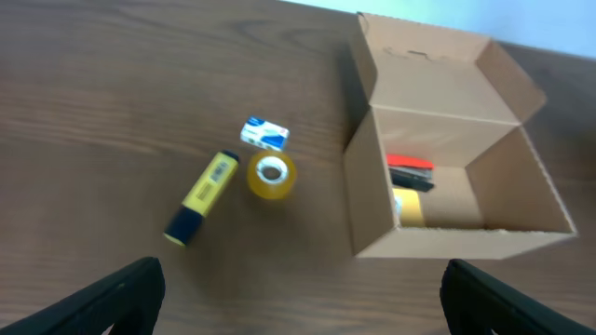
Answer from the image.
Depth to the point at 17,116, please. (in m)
Roughly 0.335 meters

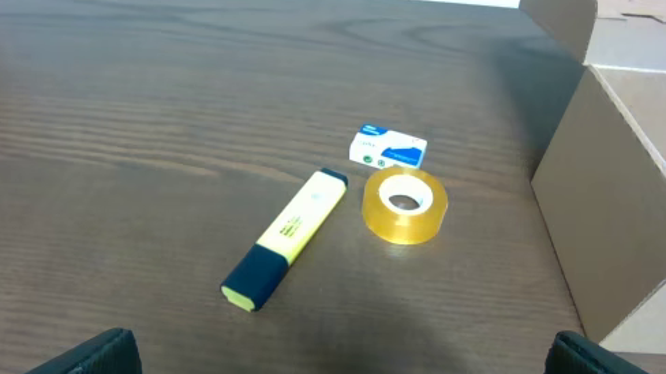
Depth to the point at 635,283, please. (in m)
Roughly 0.205 meters

